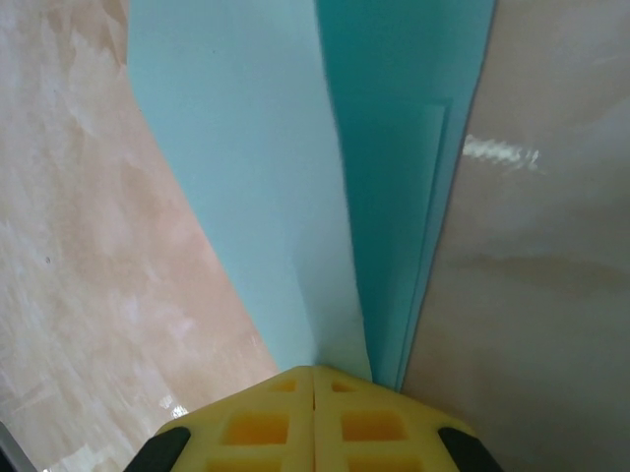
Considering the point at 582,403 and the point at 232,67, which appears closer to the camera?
the point at 582,403

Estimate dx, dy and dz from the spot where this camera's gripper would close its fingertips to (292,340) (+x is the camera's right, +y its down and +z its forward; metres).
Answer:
(-0.006, -0.011, 0.001)

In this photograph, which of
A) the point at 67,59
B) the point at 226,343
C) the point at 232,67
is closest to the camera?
the point at 232,67

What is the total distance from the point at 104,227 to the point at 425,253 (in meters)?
0.117

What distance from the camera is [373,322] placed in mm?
80

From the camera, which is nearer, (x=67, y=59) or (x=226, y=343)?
(x=226, y=343)

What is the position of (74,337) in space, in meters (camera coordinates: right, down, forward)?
(-0.110, 0.045, 0.175)

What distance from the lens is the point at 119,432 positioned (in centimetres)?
16.7

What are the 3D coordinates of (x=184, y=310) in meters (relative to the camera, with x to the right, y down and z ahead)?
(-0.040, 0.021, 0.118)

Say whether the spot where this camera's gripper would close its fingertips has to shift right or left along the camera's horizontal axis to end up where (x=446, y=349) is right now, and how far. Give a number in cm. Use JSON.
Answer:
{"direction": "right", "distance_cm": 2.4}

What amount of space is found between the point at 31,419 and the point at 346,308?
0.266 meters

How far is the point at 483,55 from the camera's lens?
0.192ft

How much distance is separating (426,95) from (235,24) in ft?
0.157

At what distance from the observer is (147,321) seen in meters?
0.133

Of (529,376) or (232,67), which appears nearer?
(529,376)

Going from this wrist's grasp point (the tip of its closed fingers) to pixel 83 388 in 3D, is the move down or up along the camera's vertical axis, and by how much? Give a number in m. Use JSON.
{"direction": "down", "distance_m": 0.035}

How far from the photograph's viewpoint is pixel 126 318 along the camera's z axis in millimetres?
142

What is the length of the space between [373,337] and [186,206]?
0.062 meters

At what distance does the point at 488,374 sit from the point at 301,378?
0.037 m

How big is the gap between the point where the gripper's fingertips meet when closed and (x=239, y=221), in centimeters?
4.5

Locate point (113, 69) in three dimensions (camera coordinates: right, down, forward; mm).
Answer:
(-61, -51, 115)

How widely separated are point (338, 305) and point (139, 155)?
7.7 cm

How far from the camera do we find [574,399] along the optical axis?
60mm

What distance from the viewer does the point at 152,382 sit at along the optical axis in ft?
0.458

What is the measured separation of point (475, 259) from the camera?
65 mm

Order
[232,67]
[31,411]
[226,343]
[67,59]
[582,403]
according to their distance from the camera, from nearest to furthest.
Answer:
[582,403] → [232,67] → [226,343] → [67,59] → [31,411]

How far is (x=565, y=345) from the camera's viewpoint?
6.0cm
